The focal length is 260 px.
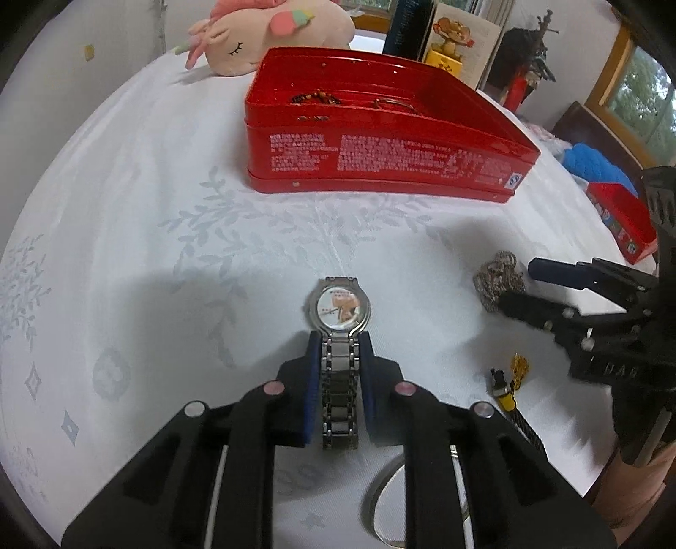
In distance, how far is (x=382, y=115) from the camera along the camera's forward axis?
13.1 centimetres

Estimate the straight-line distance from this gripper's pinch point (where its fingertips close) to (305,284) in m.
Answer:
0.038

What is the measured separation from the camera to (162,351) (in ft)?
0.364

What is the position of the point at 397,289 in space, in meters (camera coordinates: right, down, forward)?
(0.034, 0.007, 0.148)

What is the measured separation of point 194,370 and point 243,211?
10.5cm

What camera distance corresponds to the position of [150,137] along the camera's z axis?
203mm

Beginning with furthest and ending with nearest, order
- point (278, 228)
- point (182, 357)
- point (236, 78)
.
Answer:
point (236, 78) → point (278, 228) → point (182, 357)

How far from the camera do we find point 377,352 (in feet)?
0.421

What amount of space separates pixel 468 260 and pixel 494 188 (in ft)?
0.292

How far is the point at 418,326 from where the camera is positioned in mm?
138

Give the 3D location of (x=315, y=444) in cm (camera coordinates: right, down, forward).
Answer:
(-1.1, 7.7, 10.2)

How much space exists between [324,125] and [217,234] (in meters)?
0.094

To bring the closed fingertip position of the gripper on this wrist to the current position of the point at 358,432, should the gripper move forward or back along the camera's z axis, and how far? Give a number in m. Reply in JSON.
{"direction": "back", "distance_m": 0.025}

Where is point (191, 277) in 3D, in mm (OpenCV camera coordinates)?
(-86, -1, 134)

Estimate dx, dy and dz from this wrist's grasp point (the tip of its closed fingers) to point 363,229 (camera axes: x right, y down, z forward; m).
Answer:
(0.016, -0.066, 0.036)

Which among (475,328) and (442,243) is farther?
(442,243)

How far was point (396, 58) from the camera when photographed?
254mm

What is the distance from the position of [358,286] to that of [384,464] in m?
0.095

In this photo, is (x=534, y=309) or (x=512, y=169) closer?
(x=534, y=309)

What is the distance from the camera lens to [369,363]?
0.312ft

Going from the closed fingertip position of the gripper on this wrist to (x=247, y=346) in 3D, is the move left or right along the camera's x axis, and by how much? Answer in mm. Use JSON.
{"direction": "left", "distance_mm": 45}

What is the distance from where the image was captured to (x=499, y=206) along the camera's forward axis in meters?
0.210

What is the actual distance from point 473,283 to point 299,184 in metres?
0.137

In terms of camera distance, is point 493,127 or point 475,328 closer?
point 475,328

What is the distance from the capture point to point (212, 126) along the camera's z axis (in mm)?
215

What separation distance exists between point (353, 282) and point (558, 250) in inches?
9.07

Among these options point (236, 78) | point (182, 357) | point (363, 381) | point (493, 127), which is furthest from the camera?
point (236, 78)
